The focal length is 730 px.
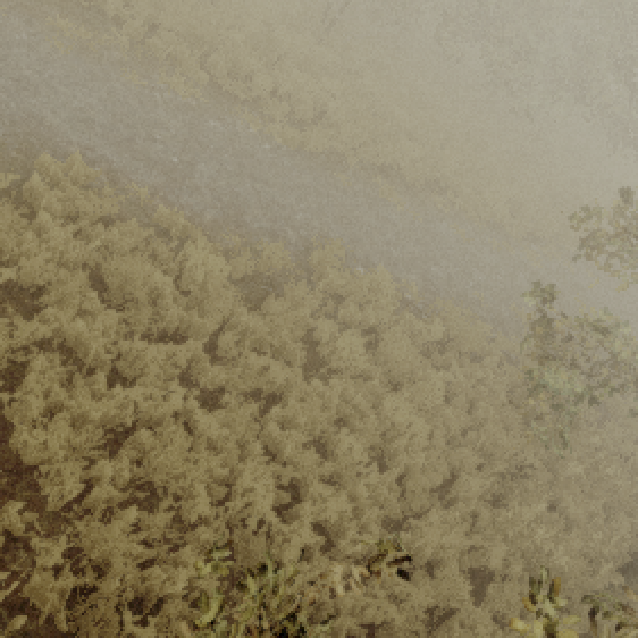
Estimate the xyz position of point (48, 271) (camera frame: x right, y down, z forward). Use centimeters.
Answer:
(-297, -62, 872)

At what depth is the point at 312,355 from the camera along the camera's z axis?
10.7 metres

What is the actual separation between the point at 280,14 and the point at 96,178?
8.60 m

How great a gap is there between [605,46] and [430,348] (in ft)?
37.7

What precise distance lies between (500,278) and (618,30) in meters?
9.16

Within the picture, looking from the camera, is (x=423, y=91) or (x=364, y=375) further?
(x=423, y=91)

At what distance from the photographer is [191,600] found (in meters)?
7.53

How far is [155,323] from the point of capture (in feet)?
30.8

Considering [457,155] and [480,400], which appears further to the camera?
[457,155]

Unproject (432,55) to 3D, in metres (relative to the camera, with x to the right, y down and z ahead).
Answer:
(3.37, -7.85, 20.43)

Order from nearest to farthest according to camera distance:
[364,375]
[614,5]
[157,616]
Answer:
[157,616]
[364,375]
[614,5]

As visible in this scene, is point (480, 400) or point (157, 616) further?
point (480, 400)

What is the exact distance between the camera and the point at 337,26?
18.0 meters

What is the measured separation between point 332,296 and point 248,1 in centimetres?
733

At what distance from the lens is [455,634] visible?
883cm

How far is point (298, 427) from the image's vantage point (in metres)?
9.48

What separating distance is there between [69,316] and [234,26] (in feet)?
30.1

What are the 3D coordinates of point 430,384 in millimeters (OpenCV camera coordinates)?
(1649, 892, 10673)

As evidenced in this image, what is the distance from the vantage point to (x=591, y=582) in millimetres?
10928

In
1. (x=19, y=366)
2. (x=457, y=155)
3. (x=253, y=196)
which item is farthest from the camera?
(x=457, y=155)

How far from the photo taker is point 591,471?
12145 millimetres

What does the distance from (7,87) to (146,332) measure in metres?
4.13

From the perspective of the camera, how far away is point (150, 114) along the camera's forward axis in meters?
11.7
